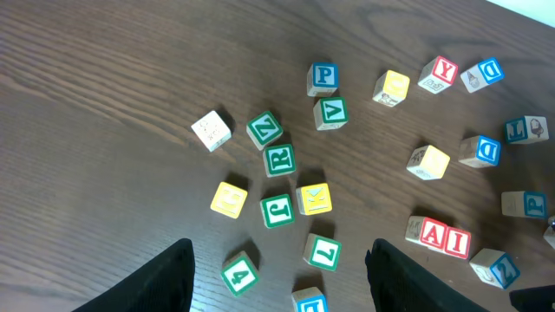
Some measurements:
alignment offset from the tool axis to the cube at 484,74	26.1 cm to the right, 1.0 cm up
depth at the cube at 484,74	35.5 cm
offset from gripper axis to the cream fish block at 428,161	17.3 cm to the right, 7.6 cm down
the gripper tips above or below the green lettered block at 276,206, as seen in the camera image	below
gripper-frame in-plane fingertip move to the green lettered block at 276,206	0.3 cm to the left, 10.4 cm down
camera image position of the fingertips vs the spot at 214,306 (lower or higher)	higher
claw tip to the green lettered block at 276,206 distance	19.9 cm
